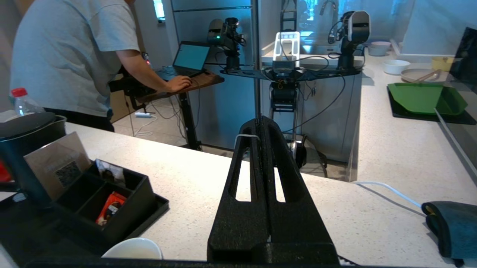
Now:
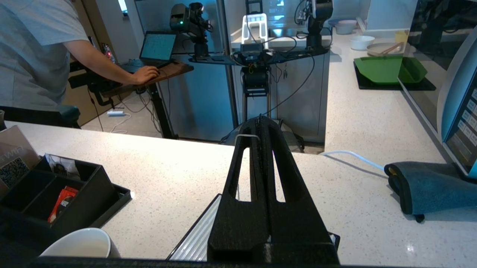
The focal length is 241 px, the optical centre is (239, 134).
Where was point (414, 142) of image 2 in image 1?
[451, 179]
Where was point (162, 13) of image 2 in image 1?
[199, 26]
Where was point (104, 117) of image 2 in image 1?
[132, 117]
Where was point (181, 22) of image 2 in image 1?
[218, 37]
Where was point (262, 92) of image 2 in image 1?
[289, 108]
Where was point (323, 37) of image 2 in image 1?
[355, 58]
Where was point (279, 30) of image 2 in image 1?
[309, 47]
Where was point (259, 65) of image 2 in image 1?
[289, 82]
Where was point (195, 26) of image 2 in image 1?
[229, 40]
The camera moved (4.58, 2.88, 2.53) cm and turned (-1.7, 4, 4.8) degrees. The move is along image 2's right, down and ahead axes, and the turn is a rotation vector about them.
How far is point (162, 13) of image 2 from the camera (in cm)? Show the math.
Match in image 1: (199, 26)
Lens distortion: small
Without the rotation = (199, 26) rotated by (1.7, -4, -4.8) degrees = (171, 20)
Parallax in x = 171 - 162 = 9 px, too small to triangulate
Depth by eye ≈ 158.0 cm
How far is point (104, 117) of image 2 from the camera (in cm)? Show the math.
Match in image 1: (132, 117)
Lens distortion: small
Without the rotation = (132, 117) rotated by (1.7, -4, -4.8) degrees = (110, 119)
Parallax in x = 110 - 104 = 6 px, too small to triangulate
Depth by eye ≈ 264.3 cm
